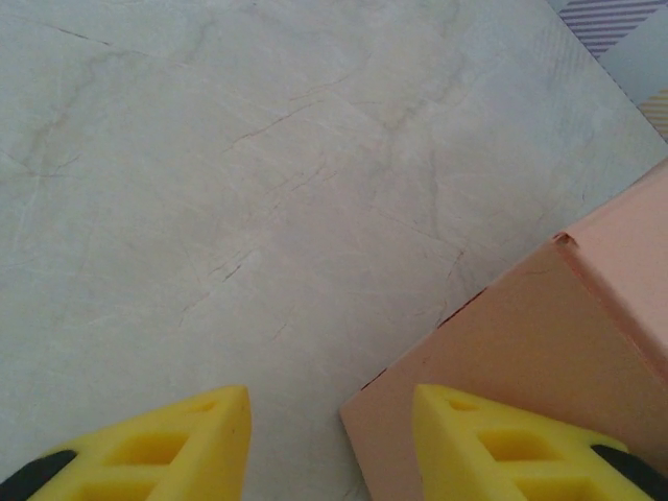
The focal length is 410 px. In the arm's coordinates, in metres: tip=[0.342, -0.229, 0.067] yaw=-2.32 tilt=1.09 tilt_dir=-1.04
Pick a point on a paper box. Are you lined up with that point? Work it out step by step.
Paper box: pixel (543, 324)
Where the gripper would land, going straight down: (258, 435)
Offset right in the image ≈ 0.022 m
Offset up in the image ≈ 0.009 m
Image right, in the arm's axes = (cos(yaw), sin(yaw)) = (cos(-2.32), sin(-2.32)) = (-0.681, -0.732)
Image up, in the arm's axes = (-sin(yaw), cos(yaw)) = (0.732, -0.681)
Move = offset right × image right + offset up × image up = 0.022 × (-0.681, -0.732) + 0.009 × (0.732, -0.681) = (-0.008, -0.022) m
Target = tip + move = (0.342, -0.229) + (-0.008, -0.022) = (0.334, -0.251) m
Length of the move = √((-0.008)² + (-0.022)²) = 0.023 m
Lined up (within 0.02 m)? 0.023 ≥ 0.02, so no
